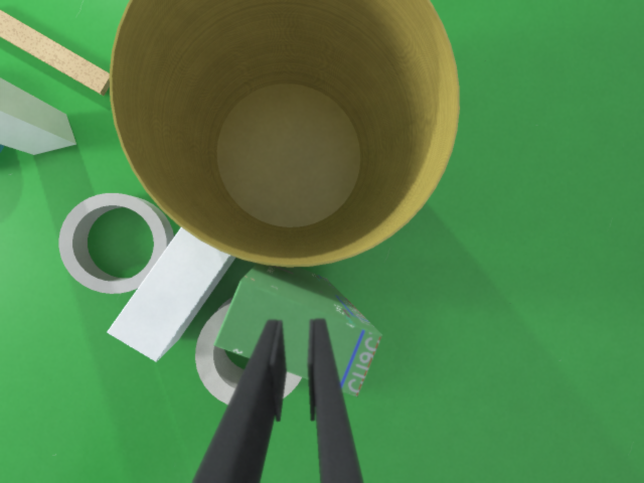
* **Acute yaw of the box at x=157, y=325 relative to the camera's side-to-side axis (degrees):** 56
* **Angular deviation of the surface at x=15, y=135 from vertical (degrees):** 0
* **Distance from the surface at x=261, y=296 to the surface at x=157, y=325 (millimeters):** 188
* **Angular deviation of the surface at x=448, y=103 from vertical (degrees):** 0
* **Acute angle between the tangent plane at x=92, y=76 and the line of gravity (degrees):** 90
